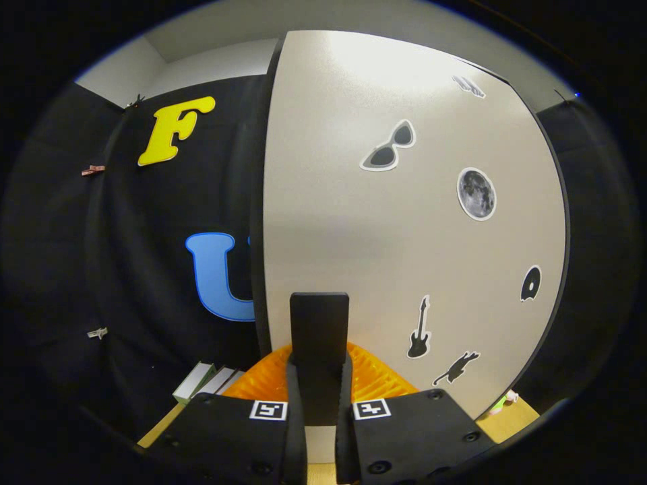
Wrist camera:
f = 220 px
the black cloth wall at (154, 269) range from camera ... 21.6in
depth of point (180, 281) ... 22.0in
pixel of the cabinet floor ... not in the image
